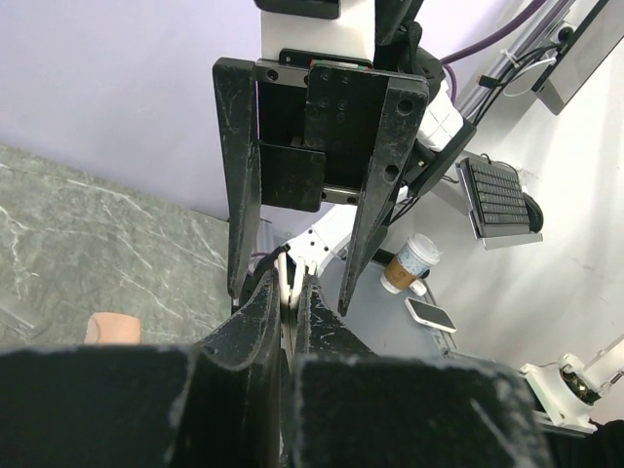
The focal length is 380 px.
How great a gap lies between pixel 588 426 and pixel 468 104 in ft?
2.670

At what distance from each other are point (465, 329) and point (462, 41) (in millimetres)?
1032

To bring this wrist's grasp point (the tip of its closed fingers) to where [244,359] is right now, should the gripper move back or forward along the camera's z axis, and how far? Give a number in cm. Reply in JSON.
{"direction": "back", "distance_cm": 7.9}

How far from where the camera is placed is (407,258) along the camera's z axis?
0.890 meters

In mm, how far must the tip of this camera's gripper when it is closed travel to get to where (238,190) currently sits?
75

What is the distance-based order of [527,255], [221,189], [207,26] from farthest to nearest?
[527,255] > [221,189] > [207,26]

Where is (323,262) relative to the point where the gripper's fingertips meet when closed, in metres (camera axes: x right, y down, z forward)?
(0.024, 0.020, 0.405)

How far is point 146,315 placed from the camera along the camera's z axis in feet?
1.791

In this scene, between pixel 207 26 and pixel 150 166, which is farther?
pixel 150 166

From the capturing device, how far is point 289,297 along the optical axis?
0.379ft

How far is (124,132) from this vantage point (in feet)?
2.306

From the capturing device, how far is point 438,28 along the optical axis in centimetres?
68.0

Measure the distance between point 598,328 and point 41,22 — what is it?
1.934 m

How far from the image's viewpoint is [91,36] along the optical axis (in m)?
0.601

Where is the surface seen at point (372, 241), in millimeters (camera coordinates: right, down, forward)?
(39, 3, 238)

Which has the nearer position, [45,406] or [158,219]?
[45,406]

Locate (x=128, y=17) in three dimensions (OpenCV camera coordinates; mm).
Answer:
(-286, -344, 591)

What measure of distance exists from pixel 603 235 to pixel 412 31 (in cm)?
126.4

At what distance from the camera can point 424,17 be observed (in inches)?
26.19

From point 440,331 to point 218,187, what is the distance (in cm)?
62.0

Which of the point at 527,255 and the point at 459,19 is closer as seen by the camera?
the point at 459,19

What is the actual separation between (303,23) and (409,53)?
0.406ft

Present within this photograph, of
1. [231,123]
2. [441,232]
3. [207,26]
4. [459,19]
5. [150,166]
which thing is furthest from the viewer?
[441,232]

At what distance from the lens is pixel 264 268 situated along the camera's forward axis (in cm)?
56.3

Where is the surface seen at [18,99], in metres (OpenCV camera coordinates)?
(-0.497, -0.232, 0.641)

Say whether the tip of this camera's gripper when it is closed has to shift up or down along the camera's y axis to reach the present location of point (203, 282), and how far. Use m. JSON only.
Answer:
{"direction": "down", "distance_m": 0.060}

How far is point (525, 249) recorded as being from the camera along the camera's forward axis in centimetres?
119.0
